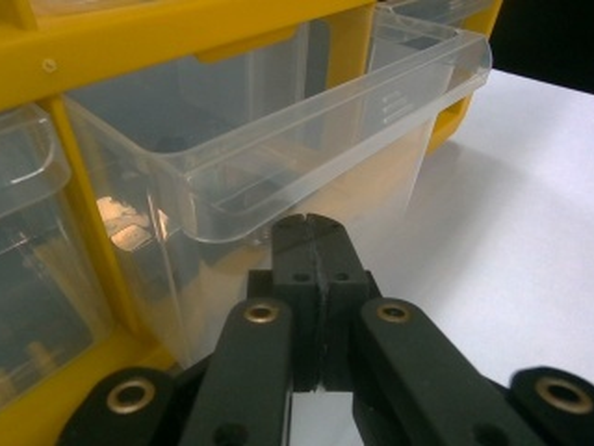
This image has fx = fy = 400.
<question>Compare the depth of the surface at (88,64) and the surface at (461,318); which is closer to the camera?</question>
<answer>The surface at (88,64).</answer>
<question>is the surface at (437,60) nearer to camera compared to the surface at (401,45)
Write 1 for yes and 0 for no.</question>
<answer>1</answer>
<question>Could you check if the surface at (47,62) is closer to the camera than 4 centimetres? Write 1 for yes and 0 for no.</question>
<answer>0</answer>
